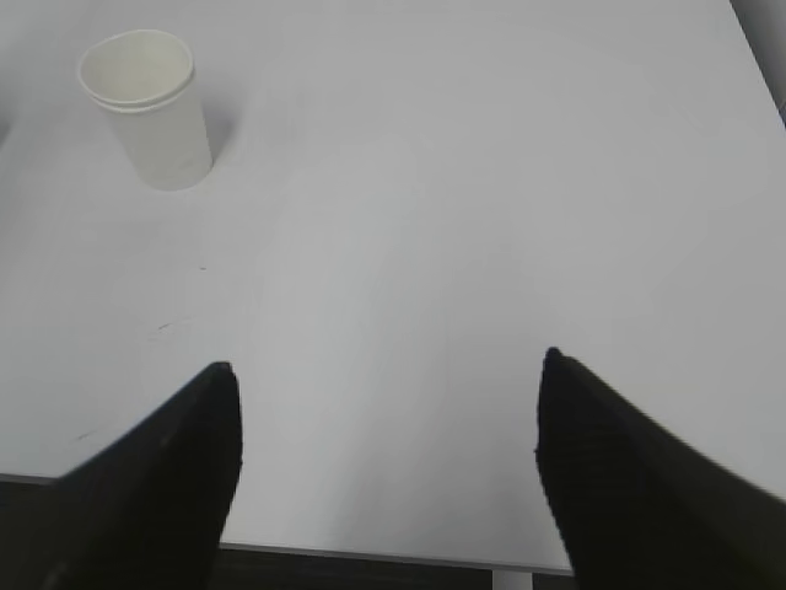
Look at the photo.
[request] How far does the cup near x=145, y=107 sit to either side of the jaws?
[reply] left by 14.4 centimetres
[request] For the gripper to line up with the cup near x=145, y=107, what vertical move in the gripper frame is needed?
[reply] up by 1.2 centimetres
